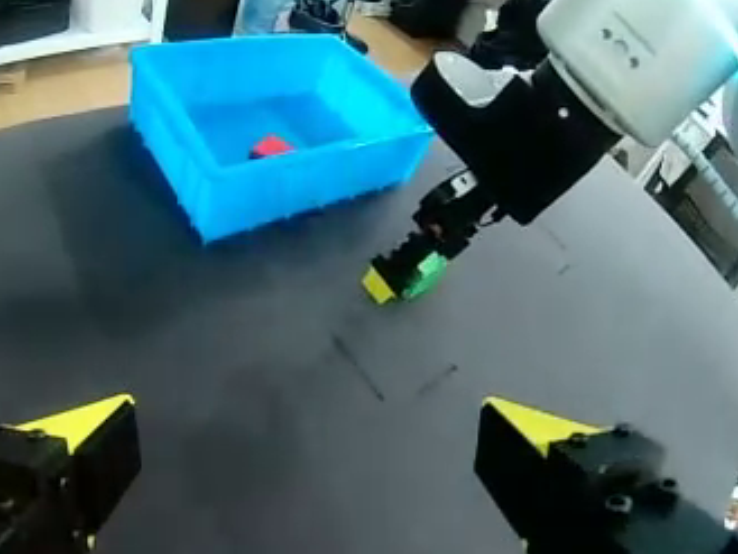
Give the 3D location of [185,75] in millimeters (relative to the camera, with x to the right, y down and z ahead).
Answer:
(-155, -173, 356)

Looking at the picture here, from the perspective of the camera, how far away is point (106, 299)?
0.262m

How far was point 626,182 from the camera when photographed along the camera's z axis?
0.709 m

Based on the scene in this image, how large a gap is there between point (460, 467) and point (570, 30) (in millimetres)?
258

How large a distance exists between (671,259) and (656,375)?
275mm

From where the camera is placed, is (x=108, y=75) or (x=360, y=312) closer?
(x=360, y=312)

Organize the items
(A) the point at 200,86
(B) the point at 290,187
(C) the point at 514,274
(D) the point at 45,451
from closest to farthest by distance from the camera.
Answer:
(D) the point at 45,451
(B) the point at 290,187
(A) the point at 200,86
(C) the point at 514,274

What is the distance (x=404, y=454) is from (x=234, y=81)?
1.143 ft

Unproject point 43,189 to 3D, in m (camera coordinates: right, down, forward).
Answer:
(-0.241, -0.061, 0.287)

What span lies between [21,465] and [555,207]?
0.568 metres

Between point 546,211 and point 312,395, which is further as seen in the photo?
point 546,211

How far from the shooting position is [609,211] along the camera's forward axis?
60.2cm

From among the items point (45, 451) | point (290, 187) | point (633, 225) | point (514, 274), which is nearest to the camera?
point (45, 451)

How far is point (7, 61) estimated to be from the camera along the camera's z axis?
1149mm

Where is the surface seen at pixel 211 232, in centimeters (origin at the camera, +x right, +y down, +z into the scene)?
(-10.7, -3.0, 31.0)

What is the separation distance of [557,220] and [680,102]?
34.9 cm

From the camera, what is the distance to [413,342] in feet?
1.095

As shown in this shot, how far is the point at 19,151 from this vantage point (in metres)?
0.296

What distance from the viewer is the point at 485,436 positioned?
0.111 meters

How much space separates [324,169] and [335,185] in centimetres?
3.3

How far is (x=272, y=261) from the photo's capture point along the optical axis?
0.331 metres

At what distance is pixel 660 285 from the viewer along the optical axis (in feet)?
1.761

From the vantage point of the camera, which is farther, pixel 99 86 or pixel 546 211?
pixel 99 86
